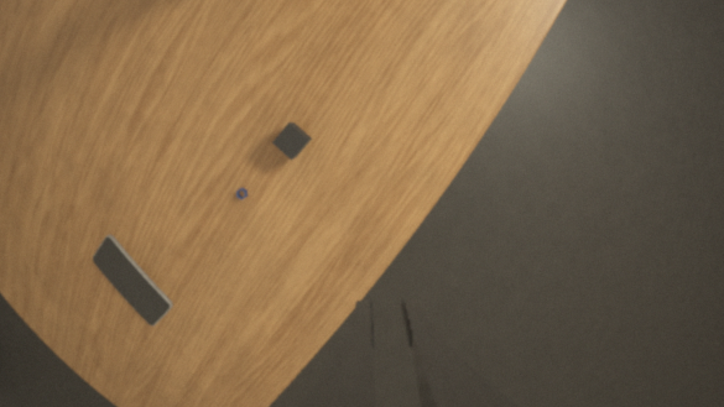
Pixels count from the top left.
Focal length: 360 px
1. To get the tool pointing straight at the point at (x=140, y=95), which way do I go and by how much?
12.2 in left; 4.5 in up
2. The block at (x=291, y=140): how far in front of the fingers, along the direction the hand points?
approximately 10.5 in
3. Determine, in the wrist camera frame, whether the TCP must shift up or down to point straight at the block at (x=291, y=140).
up
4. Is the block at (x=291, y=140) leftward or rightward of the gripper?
left
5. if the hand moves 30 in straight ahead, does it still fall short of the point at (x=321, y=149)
no
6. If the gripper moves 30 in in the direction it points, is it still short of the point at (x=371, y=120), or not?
no
